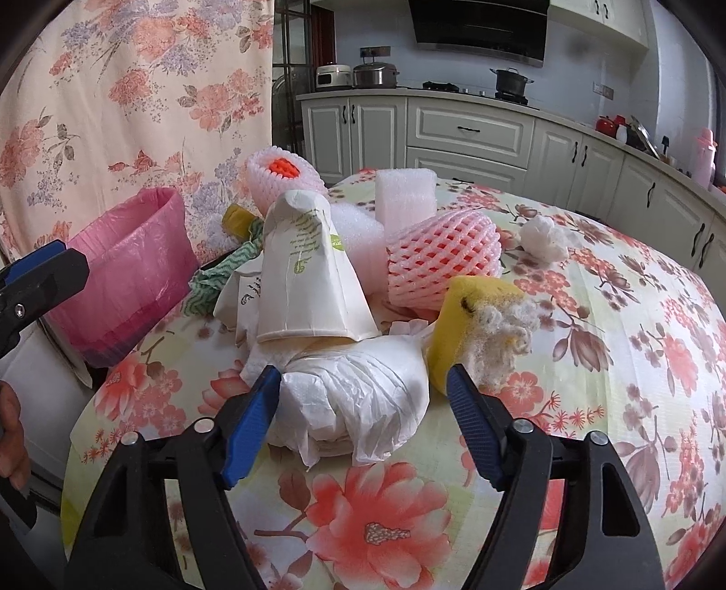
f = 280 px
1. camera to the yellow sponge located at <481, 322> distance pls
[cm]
Estimated at 11.9 cm.
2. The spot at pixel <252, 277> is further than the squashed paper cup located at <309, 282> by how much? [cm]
I'd say 5.6 cm.
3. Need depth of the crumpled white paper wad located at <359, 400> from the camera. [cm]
It's 10.1 cm away.
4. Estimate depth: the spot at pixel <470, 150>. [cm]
About 135.4 cm from the camera.
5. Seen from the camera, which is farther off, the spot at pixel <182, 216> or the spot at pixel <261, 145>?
That would be the spot at pixel <261, 145>.
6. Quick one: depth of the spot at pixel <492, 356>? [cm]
Looks like 13.8 cm.
